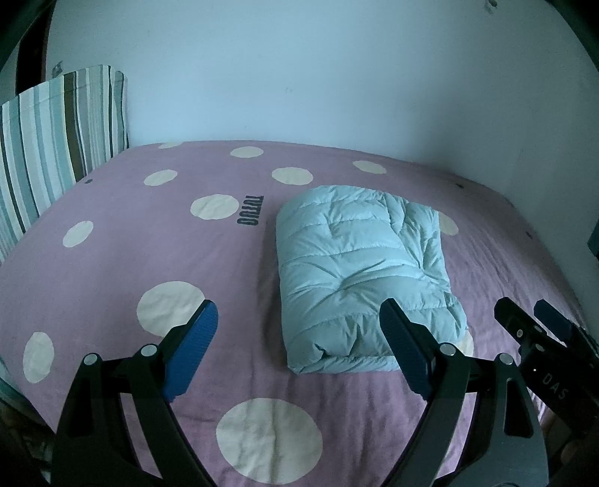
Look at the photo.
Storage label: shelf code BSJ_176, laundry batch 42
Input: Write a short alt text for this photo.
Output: A robot gripper reaches toward a puffy light blue folded item on a spotted purple sheet.
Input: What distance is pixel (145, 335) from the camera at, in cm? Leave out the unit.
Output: 21.1
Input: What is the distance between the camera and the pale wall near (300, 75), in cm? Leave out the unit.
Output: 65.5
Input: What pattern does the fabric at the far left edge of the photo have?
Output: It has stripes in white, pale blue and darker tones.
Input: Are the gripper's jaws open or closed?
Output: Open
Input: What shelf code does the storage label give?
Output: BSJ_176
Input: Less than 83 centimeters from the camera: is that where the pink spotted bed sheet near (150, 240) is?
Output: yes
